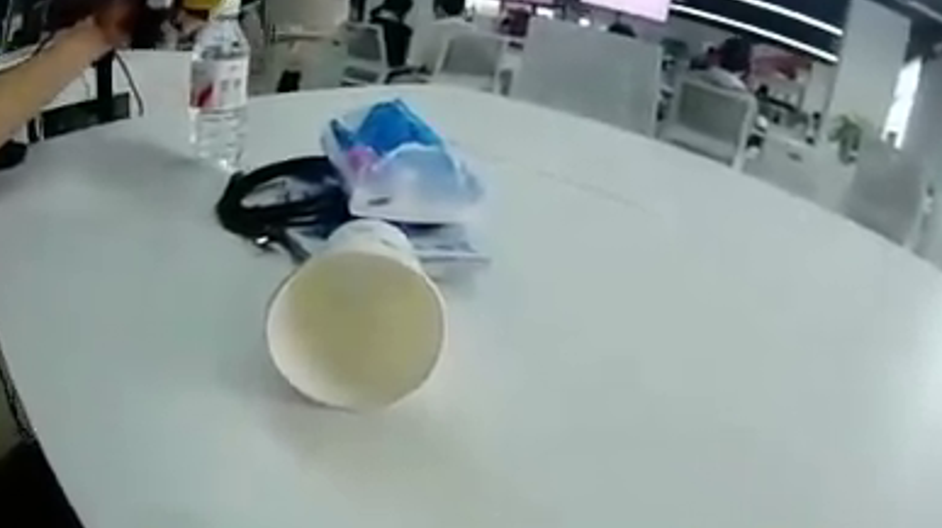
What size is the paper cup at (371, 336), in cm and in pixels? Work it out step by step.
Real size ≈ 7.0 cm
Opposite edges: (303, 263), (418, 385)
Apparent size = √((418 - 303)² + (385 - 263)²) = 168 px
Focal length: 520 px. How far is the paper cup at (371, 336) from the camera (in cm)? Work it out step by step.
Distance from the camera = focal length · real size / apparent size = 520 · 7.0 / 168 = 21.7 cm
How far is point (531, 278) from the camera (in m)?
0.368
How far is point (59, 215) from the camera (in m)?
0.363
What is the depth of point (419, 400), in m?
0.243
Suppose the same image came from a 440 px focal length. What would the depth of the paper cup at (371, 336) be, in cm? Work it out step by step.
Distance from the camera = focal length · real size / apparent size = 440 · 7.0 / 168 = 18.3 cm
